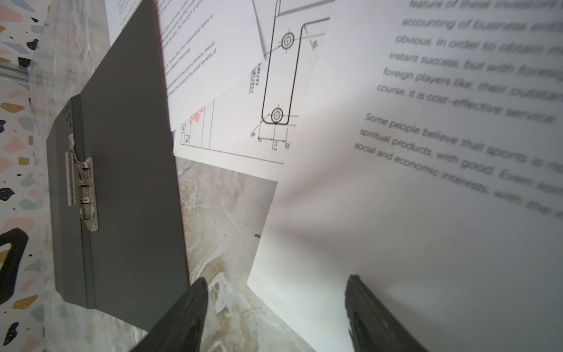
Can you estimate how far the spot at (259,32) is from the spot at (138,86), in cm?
15.6 centimeters
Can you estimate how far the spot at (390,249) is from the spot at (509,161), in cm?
5.1 centimeters
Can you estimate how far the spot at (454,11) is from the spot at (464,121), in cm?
4.0 centimeters
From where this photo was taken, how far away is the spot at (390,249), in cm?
8.8 centimeters
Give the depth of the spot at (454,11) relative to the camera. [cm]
7.5 centimeters
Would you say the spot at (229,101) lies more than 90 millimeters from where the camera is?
Yes
